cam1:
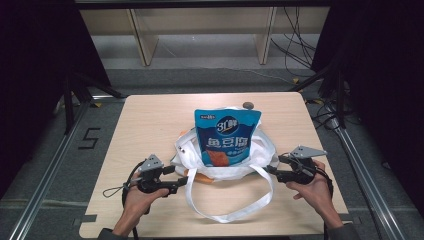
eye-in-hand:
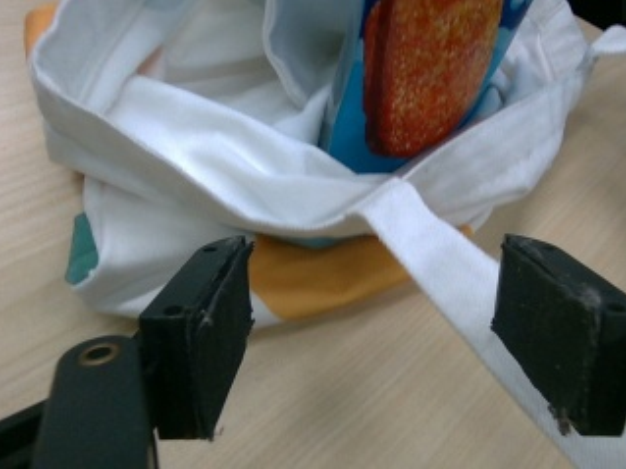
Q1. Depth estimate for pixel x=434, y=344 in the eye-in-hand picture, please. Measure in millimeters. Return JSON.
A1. {"estimate_mm": 185}

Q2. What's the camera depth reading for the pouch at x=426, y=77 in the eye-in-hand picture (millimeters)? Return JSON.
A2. {"estimate_mm": 188}

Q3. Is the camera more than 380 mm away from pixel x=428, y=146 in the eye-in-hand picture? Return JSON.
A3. {"estimate": false}

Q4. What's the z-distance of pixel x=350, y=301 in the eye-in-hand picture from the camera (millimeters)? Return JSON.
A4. {"estimate_mm": 181}

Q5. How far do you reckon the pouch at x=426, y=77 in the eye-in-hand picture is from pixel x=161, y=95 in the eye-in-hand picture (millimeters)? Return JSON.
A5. {"estimate_mm": 120}

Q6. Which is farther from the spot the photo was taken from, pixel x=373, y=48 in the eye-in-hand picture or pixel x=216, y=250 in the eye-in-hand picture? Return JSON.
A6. {"estimate": "pixel x=373, y=48 in the eye-in-hand picture"}

